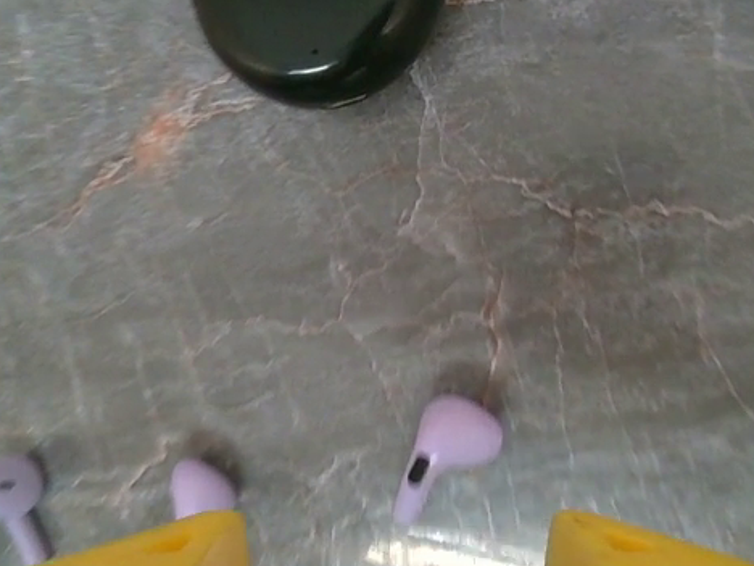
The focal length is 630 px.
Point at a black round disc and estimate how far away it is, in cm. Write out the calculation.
Location: (319, 0)
Endpoints: (197, 13), (439, 13)
Size in the image = 439 − 197 = 242 px
Actual size ≈ 4.5 cm
Distance = focal length × actual size / size in the image = 630 × 4.5 / 242 = 11.7 cm
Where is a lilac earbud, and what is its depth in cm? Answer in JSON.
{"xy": [450, 444], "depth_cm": 12.0}
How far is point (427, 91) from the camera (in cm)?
12.4
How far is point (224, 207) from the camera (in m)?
0.140
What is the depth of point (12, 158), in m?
0.155
